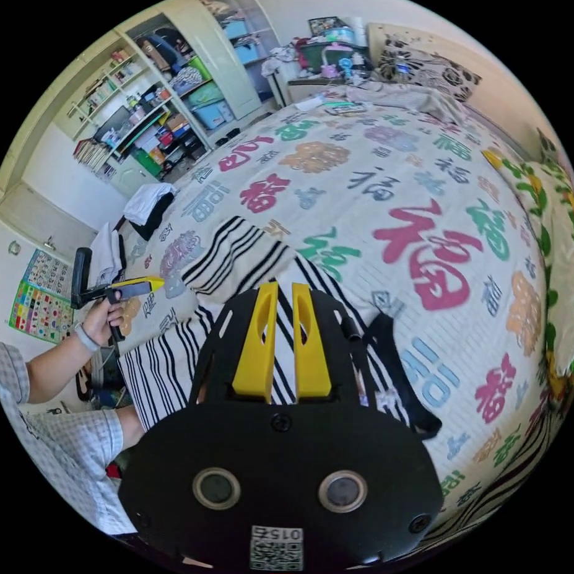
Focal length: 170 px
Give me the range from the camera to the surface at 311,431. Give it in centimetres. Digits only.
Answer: 4.1
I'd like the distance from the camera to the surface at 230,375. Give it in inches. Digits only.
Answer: 2.5
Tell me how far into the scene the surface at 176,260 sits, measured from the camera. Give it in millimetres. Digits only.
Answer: 406
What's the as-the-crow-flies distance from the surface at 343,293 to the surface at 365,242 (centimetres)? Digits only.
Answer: 10.0
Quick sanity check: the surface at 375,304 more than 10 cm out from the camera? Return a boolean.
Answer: true
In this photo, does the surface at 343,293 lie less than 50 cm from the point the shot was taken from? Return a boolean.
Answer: true
